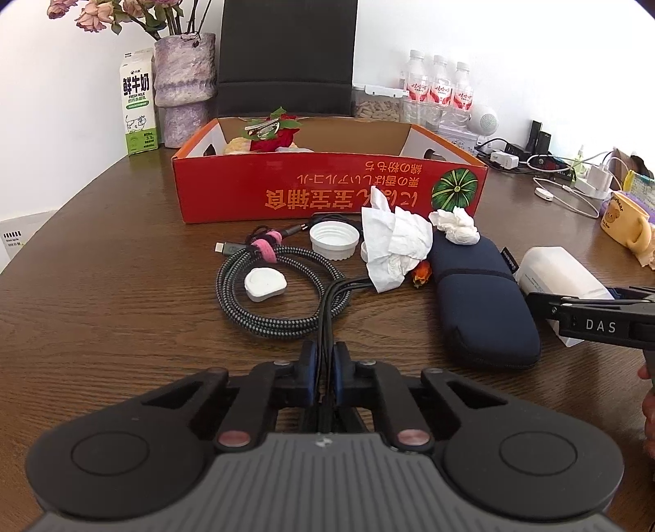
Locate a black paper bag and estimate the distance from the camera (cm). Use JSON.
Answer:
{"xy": [286, 61], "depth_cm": 46.5}

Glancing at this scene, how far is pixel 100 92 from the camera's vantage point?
0.50 meters

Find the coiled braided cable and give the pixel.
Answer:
(276, 327)

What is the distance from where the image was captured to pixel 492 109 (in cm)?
63.7

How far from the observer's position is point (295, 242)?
270 mm

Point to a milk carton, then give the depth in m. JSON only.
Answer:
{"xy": [138, 108], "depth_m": 0.478}

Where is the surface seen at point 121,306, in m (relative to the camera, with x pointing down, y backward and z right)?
(0.025, -0.193, -0.153)

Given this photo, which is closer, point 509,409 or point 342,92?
point 509,409

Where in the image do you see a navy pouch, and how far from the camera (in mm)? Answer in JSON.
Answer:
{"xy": [480, 298], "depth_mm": 181}

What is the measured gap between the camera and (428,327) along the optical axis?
197mm

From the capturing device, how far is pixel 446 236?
0.775 ft

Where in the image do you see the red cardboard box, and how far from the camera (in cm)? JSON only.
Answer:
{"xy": [327, 192], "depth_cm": 28.6}

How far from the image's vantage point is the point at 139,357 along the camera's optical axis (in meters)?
0.16

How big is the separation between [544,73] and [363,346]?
3.088 feet

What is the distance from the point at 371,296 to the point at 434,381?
5.39 inches

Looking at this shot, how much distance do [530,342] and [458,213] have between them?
0.12 meters

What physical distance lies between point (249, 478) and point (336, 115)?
60.0 cm

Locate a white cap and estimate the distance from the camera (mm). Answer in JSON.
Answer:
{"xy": [333, 240], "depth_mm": 246}

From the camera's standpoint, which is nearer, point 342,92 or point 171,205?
point 171,205

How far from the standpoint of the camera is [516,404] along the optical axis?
6.4cm

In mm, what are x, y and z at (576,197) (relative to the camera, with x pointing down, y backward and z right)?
(-185, -532, 603)

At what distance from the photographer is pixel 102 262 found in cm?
23.2

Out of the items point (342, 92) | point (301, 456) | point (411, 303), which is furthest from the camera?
point (342, 92)
